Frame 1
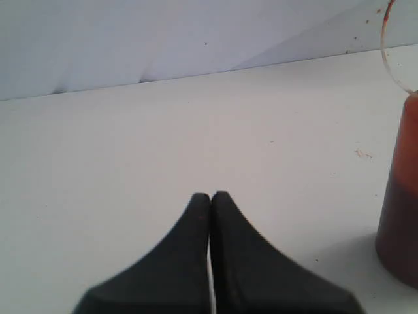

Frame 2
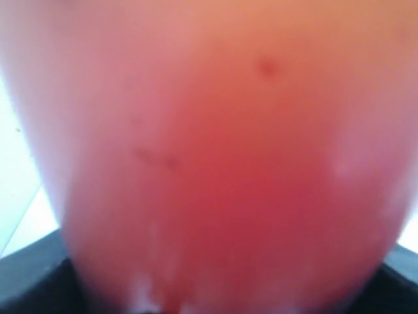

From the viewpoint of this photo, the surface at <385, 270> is 74 millimeters away.
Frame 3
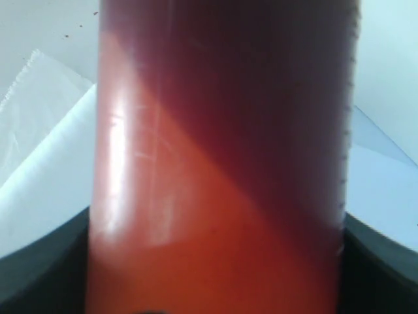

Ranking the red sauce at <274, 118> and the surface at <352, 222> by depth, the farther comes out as the surface at <352, 222>.
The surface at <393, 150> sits 439 millimeters from the camera.
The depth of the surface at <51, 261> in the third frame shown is 76 millimeters.
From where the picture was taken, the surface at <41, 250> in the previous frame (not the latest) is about 79 millimeters away.
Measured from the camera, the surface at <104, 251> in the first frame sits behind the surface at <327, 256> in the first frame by 44 millimeters.
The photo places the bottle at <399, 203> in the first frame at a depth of 232 millimeters.
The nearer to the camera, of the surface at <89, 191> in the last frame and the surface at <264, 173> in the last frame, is the surface at <264, 173> in the last frame.
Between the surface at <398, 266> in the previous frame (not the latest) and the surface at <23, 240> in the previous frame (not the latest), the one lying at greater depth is the surface at <23, 240> in the previous frame (not the latest).
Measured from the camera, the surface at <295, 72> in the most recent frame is 78 millimeters away.
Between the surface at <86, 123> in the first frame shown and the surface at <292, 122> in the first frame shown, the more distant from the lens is the surface at <86, 123> in the first frame shown.
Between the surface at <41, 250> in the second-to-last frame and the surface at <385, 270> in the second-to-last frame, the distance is 81 millimeters.
